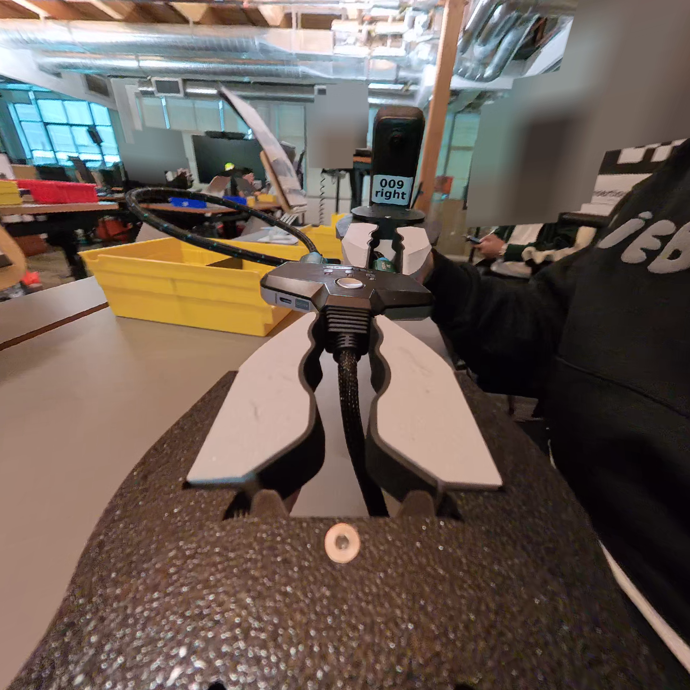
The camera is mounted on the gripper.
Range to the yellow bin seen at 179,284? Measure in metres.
0.416 m
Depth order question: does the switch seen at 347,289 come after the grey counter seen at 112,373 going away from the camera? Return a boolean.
False
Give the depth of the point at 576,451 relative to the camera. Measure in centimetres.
28.5 cm
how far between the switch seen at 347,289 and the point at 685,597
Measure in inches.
10.9 in
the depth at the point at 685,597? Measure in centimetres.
17.7 cm
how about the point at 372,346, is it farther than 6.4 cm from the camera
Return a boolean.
True
